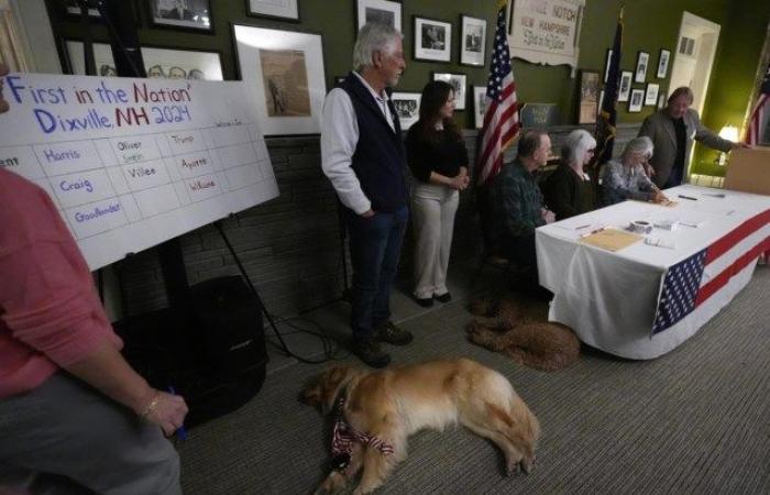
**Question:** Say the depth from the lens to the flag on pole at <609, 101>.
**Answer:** 488cm

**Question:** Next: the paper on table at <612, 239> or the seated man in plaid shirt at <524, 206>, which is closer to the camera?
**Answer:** the paper on table

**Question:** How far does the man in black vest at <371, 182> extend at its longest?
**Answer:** 184cm

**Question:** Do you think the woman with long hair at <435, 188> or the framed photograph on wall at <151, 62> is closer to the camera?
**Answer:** the framed photograph on wall

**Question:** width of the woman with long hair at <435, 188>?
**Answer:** 36cm

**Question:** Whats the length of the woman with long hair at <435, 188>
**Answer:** 158cm

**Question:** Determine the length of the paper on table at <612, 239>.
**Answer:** 35cm

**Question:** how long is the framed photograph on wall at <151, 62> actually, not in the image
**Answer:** 90cm

